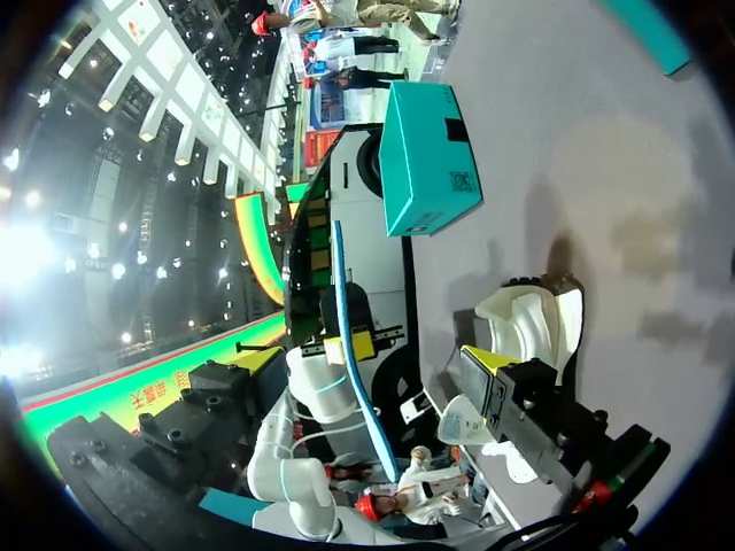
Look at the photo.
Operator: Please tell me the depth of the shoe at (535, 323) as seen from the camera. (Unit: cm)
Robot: 19.6 cm
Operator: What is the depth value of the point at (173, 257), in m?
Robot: 4.316 m
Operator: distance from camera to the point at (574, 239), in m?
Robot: 0.204 m
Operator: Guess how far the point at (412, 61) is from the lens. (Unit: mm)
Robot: 2532 mm
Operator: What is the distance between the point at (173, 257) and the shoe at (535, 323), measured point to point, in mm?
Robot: 6277 mm
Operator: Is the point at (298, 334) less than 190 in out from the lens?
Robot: Yes
